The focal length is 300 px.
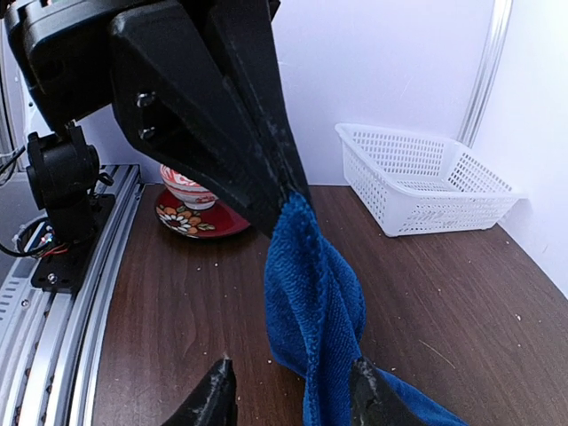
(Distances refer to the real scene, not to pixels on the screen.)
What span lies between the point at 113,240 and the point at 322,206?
330 millimetres

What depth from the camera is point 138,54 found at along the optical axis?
0.198 ft

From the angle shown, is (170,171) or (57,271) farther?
(170,171)

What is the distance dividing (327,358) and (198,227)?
1.079 feet

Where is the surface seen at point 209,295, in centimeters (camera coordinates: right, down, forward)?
(-8.8, 9.3, 31.7)

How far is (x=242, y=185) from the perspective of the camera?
3.32 inches

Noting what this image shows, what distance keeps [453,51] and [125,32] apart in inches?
26.61

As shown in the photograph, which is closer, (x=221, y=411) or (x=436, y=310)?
(x=221, y=411)

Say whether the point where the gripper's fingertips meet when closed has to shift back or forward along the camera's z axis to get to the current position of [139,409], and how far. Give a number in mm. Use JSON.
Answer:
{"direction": "forward", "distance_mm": 103}

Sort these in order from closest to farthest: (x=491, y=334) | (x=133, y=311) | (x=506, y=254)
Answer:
1. (x=133, y=311)
2. (x=491, y=334)
3. (x=506, y=254)

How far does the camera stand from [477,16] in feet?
1.544

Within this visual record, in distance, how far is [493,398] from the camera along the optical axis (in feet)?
0.756

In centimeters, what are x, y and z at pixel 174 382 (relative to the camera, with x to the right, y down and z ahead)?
(-10.2, 15.2, 22.5)

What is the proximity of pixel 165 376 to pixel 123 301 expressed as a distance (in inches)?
4.06

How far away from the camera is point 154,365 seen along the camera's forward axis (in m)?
0.234

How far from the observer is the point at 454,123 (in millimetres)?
625

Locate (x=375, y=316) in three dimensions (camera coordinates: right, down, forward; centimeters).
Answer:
(10.0, 12.1, 32.2)

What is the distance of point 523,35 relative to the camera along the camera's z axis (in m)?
0.428

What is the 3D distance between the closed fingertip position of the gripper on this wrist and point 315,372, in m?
0.010

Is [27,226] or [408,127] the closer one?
[27,226]

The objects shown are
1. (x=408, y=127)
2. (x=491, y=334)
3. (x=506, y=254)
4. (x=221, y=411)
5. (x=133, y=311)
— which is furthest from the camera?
(x=408, y=127)

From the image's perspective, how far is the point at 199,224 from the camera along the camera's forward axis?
402 mm

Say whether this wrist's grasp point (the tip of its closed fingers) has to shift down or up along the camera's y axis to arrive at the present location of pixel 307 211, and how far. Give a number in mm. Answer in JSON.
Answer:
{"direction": "up", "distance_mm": 54}

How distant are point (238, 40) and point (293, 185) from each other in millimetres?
44

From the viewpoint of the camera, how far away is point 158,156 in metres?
0.104

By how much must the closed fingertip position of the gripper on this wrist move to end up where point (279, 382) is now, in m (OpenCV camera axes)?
(-0.010, 0.102, 0.151)

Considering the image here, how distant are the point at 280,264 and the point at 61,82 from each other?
0.281 feet
